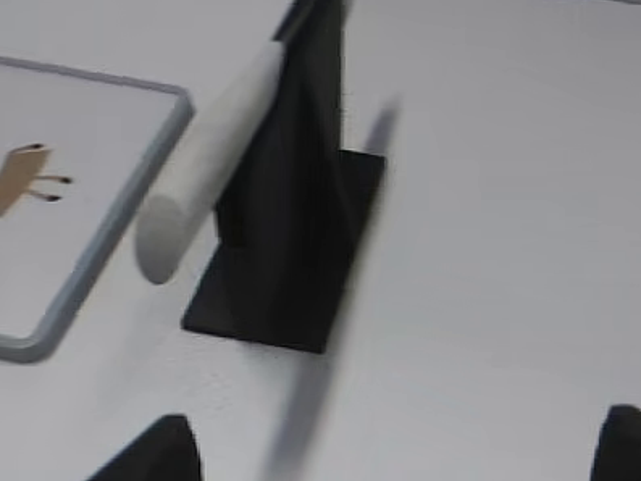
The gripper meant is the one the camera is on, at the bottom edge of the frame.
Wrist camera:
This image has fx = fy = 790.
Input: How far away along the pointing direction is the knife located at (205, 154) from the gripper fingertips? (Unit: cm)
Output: about 19.6cm
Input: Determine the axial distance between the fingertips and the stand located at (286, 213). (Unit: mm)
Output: about 287mm
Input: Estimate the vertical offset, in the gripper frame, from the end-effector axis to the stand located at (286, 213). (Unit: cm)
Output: 4.8cm down
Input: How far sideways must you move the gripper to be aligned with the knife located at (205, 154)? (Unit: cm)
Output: 7.0cm left
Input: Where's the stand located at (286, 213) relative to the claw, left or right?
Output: left
